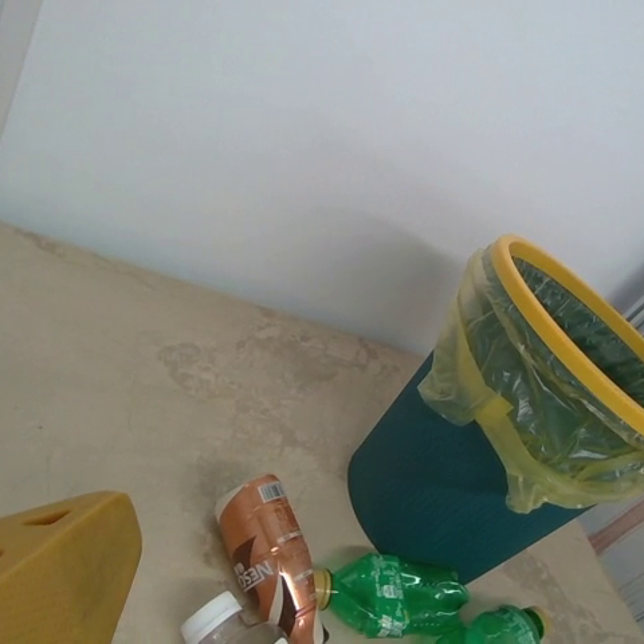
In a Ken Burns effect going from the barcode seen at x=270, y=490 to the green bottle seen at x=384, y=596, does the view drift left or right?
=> Right
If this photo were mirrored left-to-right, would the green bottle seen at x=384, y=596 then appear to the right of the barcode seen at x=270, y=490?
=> No
